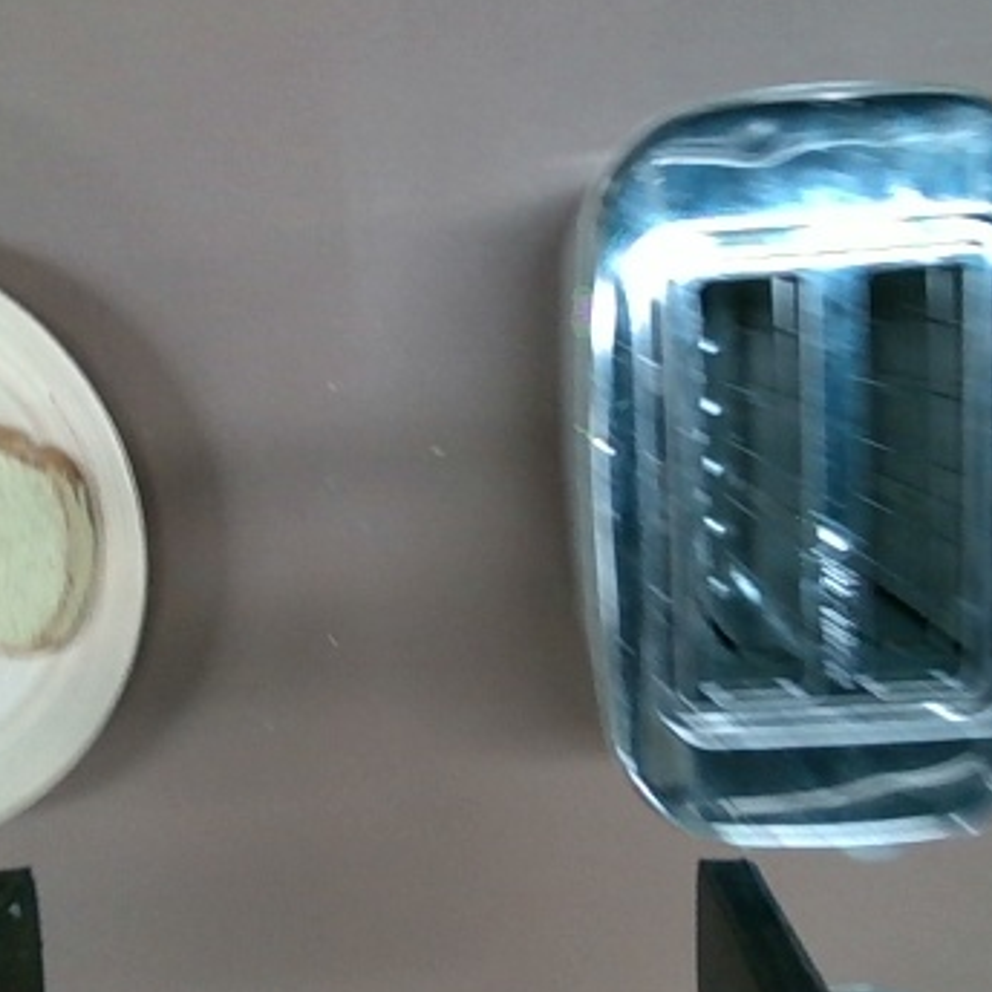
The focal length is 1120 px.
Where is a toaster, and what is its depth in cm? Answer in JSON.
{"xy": [829, 500], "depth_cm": 36.8}
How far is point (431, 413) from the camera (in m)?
0.55
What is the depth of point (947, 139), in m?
0.34
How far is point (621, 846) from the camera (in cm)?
57.4
